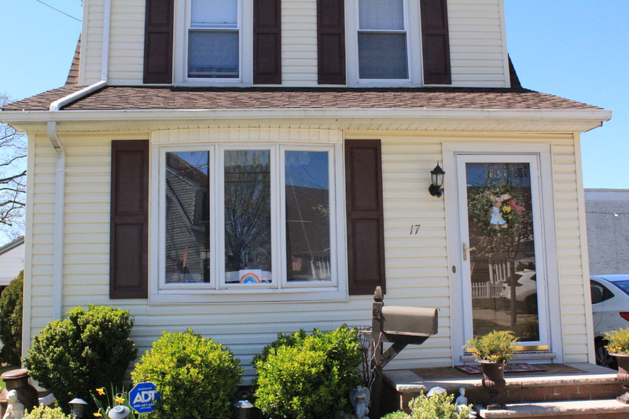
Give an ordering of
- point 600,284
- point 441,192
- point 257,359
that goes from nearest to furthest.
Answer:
point 257,359
point 441,192
point 600,284

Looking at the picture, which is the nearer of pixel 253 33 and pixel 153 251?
pixel 153 251

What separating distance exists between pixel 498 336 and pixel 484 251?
155cm

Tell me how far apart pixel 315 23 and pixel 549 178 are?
3475mm

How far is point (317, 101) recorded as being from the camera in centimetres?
562

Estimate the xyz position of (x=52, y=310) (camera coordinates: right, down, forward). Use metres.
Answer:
(-2.78, 1.07, 5.31)

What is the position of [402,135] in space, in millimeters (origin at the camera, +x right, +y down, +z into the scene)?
(1007, -842, 5707)

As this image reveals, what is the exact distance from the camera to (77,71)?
267 inches

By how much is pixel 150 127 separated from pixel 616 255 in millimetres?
17373

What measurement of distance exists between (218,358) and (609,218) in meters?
17.3

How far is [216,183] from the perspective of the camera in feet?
17.6

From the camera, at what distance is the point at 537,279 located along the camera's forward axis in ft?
18.6

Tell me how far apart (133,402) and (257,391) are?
1.03 metres

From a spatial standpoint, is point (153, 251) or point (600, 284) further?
point (600, 284)

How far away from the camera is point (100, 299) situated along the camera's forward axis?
5.35m

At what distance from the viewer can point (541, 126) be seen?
5500mm

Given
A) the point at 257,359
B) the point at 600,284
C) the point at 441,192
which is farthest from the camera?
the point at 600,284

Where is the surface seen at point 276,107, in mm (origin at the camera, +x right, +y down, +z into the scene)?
(-403, -1080, 5297)

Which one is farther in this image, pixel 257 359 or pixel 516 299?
pixel 516 299

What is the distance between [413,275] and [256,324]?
180 centimetres

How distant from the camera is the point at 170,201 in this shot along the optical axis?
545cm

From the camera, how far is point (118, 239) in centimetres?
538

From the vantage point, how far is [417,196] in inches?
223
